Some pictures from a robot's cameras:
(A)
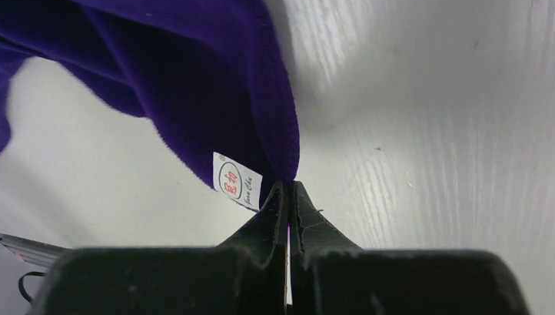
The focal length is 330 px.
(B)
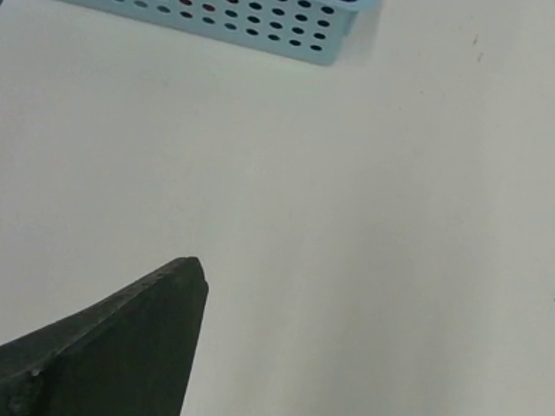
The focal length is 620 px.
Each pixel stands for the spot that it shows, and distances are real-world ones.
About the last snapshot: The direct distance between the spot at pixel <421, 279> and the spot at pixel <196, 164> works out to 0.167 m.
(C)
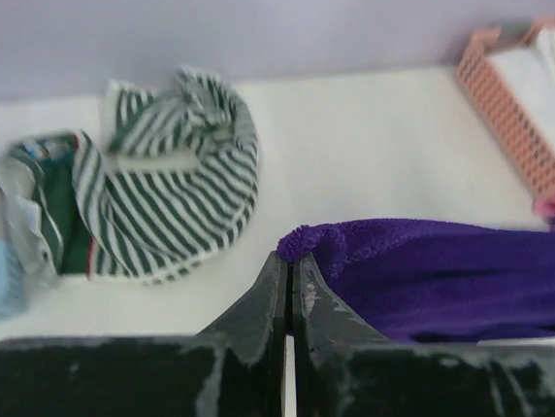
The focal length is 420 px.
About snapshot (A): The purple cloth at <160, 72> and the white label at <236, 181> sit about 0.065 m from each other.
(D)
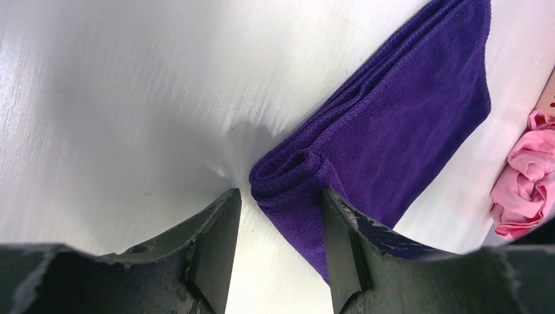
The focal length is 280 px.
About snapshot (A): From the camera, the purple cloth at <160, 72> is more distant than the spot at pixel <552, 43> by 0.064 m.
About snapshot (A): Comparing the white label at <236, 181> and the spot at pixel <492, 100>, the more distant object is the white label at <236, 181>.
